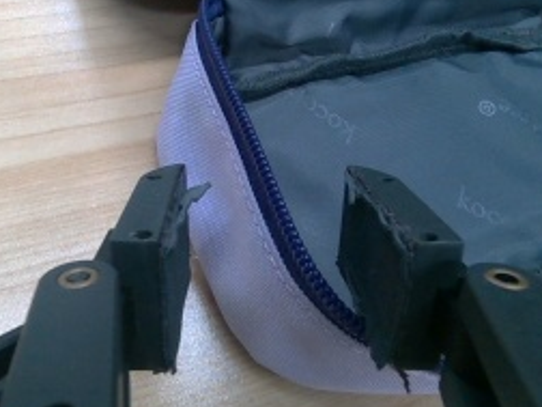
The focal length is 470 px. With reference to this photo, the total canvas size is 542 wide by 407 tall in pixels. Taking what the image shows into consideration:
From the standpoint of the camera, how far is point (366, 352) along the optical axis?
90mm

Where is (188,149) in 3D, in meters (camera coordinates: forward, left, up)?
(0.117, 0.021, 0.014)

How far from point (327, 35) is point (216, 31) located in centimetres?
4.3

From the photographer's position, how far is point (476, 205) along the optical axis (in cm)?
15.9

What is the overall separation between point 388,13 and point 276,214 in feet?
0.399

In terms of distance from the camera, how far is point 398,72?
18.0cm

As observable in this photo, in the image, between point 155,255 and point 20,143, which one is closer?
point 155,255

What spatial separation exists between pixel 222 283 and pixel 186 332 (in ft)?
0.059

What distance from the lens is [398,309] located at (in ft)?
0.252

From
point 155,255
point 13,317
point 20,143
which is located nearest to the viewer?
point 155,255

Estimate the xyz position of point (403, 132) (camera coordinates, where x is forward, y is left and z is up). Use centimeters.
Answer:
(16.6, -4.6, 2.5)

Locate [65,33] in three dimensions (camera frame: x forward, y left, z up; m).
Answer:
(0.157, 0.071, 0.059)

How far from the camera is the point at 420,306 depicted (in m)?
0.076

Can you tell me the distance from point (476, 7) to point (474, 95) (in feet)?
0.130

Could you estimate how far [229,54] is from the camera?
0.154 metres

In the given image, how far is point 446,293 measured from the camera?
7.6 cm

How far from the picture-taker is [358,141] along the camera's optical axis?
0.158 meters

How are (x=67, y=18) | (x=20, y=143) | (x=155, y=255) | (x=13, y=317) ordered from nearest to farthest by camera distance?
(x=155, y=255) → (x=13, y=317) → (x=20, y=143) → (x=67, y=18)

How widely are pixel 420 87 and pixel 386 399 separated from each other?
11.2 centimetres

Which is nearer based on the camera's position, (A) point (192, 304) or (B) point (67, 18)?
(A) point (192, 304)

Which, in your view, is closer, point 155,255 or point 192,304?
point 155,255

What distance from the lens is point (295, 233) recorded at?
0.296 feet

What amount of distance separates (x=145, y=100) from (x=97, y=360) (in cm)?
11.3
